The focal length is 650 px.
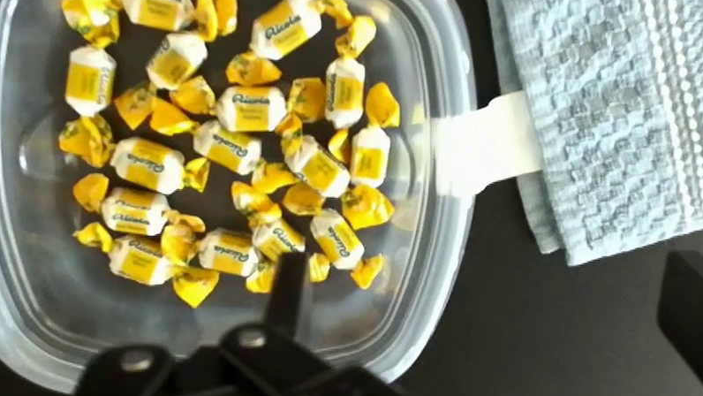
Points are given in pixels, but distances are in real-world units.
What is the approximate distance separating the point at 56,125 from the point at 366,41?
0.122m

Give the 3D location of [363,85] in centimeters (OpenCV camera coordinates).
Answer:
(0.5, -4.4, 25.6)

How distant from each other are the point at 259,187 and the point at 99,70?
0.071 metres

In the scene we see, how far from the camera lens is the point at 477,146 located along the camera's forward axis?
26.6 cm

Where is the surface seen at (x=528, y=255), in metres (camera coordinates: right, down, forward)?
(0.079, 0.026, 0.285)

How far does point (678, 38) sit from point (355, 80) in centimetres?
13.1

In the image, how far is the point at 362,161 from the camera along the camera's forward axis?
255mm

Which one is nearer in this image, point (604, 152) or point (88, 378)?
point (88, 378)

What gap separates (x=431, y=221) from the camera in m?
0.230

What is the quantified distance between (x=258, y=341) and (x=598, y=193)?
0.199 meters

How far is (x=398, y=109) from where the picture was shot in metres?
0.250

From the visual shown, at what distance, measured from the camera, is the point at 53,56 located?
0.243m

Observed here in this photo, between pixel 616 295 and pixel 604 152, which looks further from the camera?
pixel 616 295

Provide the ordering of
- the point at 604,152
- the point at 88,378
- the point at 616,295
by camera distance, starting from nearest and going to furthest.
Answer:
the point at 88,378
the point at 604,152
the point at 616,295

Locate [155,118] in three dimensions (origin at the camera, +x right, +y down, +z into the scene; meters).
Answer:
(-0.074, -0.030, 0.249)

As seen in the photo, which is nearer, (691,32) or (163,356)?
(163,356)

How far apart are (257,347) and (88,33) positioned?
0.173 meters

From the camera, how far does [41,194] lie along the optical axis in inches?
9.95

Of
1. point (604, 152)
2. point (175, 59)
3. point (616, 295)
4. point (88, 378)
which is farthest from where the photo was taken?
point (616, 295)

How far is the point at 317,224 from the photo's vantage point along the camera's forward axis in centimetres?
26.5

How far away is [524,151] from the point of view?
0.268 metres

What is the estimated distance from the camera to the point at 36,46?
23.2cm

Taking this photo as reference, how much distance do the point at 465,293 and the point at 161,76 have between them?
15.7 centimetres
